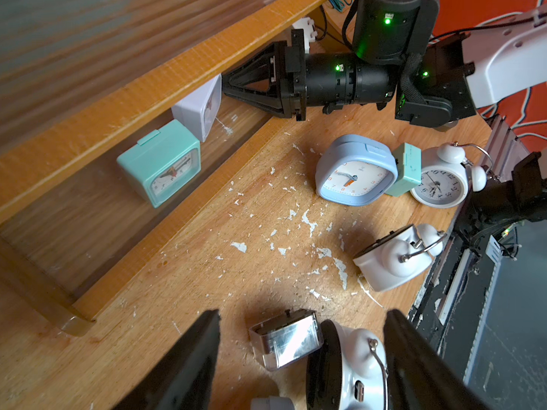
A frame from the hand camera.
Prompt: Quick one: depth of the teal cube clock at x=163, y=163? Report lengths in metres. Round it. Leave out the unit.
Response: 0.21

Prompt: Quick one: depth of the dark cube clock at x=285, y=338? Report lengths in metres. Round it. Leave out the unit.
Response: 0.22

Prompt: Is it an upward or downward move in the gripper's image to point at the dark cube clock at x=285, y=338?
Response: down

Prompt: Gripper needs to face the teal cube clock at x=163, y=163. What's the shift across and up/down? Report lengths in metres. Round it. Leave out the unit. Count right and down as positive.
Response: -0.11, 0.00

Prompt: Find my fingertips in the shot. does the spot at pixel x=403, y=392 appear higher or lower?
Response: lower

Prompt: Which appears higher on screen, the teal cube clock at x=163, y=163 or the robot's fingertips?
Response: the teal cube clock at x=163, y=163

